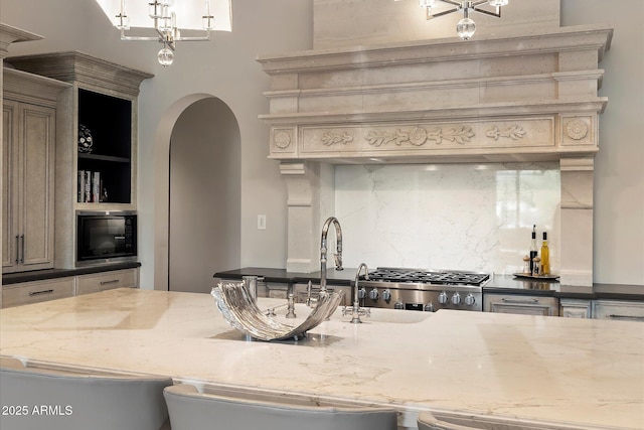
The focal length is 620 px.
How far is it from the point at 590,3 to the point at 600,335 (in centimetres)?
267

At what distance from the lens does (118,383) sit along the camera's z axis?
4.70 feet

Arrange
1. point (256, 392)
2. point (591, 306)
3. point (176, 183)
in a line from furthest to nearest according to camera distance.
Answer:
point (176, 183)
point (591, 306)
point (256, 392)

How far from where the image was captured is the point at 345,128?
4062 millimetres

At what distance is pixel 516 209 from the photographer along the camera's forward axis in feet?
13.9

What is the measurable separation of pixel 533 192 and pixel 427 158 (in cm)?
78

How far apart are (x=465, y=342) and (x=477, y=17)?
2.76 meters

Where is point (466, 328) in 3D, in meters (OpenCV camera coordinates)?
(0.51, 0.40, 2.20)

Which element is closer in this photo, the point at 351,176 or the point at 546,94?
the point at 546,94

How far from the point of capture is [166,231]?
17.6 ft

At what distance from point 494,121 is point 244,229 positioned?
2.14m

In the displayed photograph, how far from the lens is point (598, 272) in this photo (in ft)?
12.9

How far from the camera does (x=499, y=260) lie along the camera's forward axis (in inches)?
169

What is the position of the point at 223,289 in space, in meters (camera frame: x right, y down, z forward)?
(-0.34, 0.26, 2.14)

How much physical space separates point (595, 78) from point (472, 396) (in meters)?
2.71

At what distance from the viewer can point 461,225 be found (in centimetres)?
438

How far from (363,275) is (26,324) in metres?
2.26

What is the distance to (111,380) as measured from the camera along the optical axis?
1430 mm

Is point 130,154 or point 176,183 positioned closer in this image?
point 130,154

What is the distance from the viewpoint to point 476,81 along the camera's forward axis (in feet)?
12.3

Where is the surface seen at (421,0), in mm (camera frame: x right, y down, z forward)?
(337, -729, 2107)

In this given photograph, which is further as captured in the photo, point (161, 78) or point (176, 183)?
point (176, 183)

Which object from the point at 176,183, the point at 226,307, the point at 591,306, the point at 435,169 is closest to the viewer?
the point at 226,307
